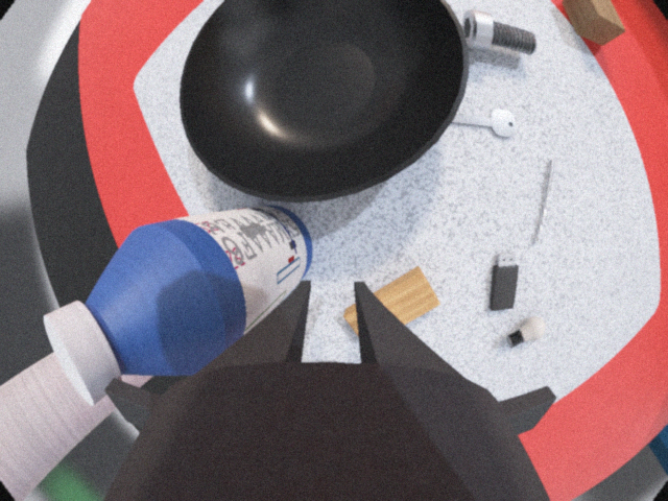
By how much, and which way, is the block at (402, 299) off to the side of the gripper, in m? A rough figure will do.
0.04 m to the right

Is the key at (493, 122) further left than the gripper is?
no

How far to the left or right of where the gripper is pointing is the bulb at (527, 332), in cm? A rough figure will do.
15 cm to the right

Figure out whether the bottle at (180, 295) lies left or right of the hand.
left

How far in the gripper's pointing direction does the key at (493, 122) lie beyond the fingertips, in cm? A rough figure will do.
4 cm

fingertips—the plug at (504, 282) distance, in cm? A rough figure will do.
12 cm

